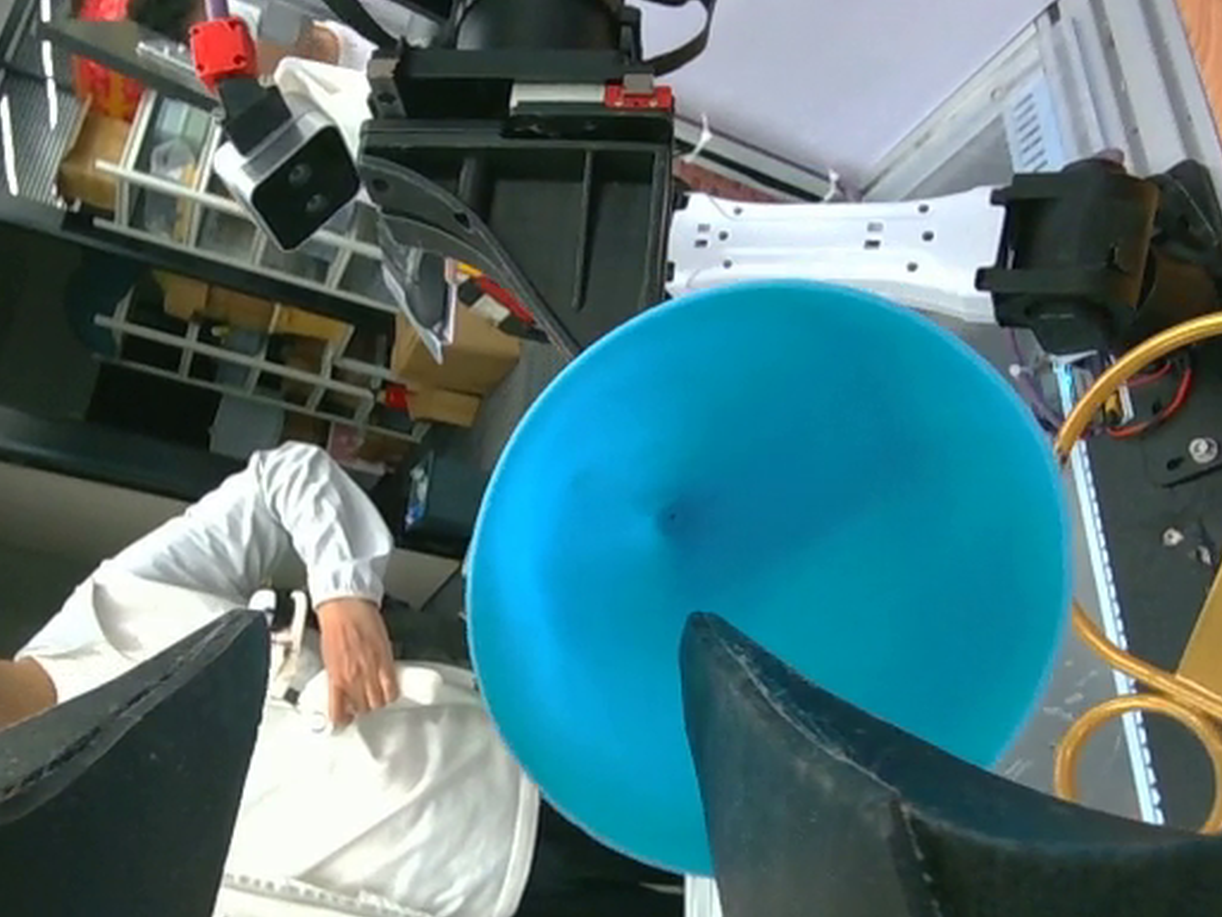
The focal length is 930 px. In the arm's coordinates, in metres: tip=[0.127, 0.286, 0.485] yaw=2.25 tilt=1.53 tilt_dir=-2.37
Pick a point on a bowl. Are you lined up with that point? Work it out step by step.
Bowl: pixel (784, 553)
Spot straight below the gripper: right of the picture
Offset right in the picture ~ 0.031 m (as if seen from straight overhead; perspective puts the point's pixel left of the landing spot)
Offset up in the picture ~ 0.008 m
Picture right, in the arm's axes = (cos(yaw), sin(yaw)) = (cos(2.25), sin(2.25)) = (-0.628, 0.778)
Picture up, in the arm's axes = (-sin(yaw), cos(yaw)) = (-0.778, -0.628)
Move = offset right * picture right + offset up * picture up = 0.031 * (-0.628, 0.778) + 0.008 * (-0.778, -0.628) = (-0.026, 0.019) m
Target = tip + move = (0.127, 0.286) + (-0.026, 0.019) = (0.101, 0.305) m
Distance to move = sqrt((-0.026)**2 + 0.019**2) = 0.032 m
Lined up (within 0.02 m)? 0.032 >= 0.02, so no
